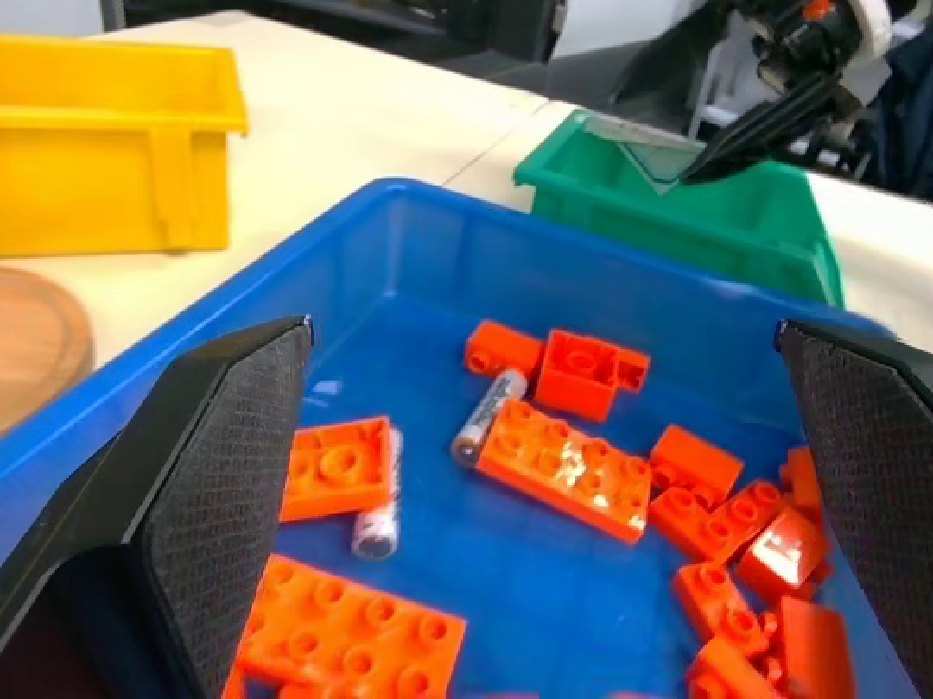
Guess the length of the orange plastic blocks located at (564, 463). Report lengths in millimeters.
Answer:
Looks like 59 millimeters.
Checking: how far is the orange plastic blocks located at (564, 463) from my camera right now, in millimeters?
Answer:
I'd estimate 237 millimeters.
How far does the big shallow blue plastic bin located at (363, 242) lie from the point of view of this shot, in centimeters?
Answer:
Estimated at 30.0 centimeters.
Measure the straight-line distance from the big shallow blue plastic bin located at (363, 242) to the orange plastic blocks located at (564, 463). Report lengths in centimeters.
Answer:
It comes to 13.1 centimeters.
